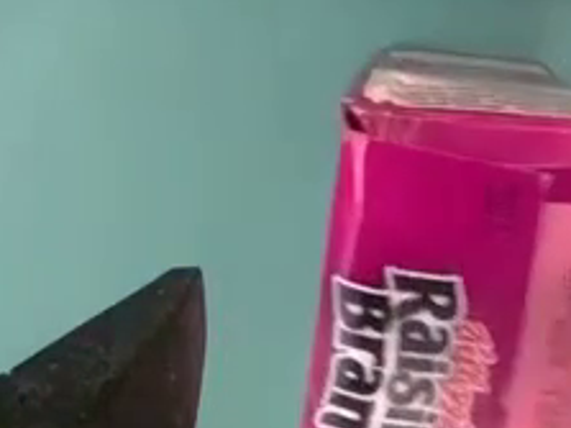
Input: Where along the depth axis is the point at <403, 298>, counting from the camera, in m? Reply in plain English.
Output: The point at <403, 298> is at a depth of 0.110 m.
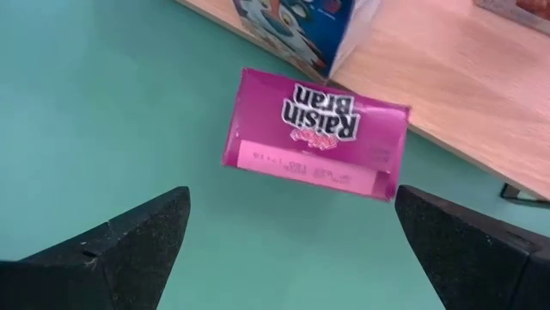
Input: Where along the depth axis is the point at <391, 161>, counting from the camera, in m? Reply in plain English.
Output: The point at <391, 161> is at a depth of 0.109 m.
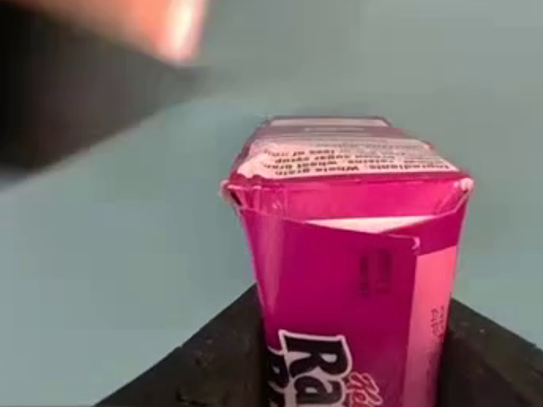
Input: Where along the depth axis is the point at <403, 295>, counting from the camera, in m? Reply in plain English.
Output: The point at <403, 295> is at a depth of 0.072 m.
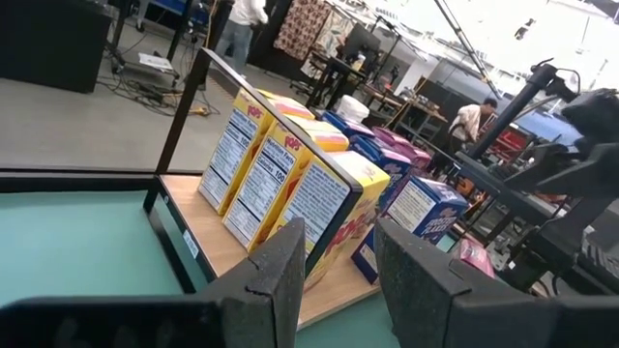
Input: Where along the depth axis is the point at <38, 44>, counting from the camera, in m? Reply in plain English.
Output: The point at <38, 44> is at a depth of 1.656 m.
